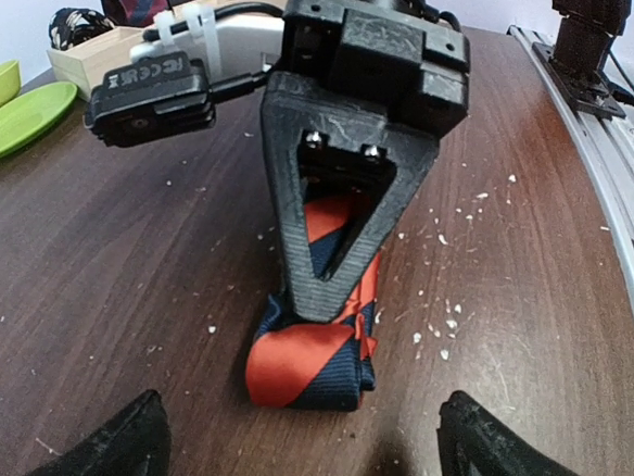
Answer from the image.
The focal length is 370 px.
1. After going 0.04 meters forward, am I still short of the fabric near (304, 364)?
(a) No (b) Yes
a
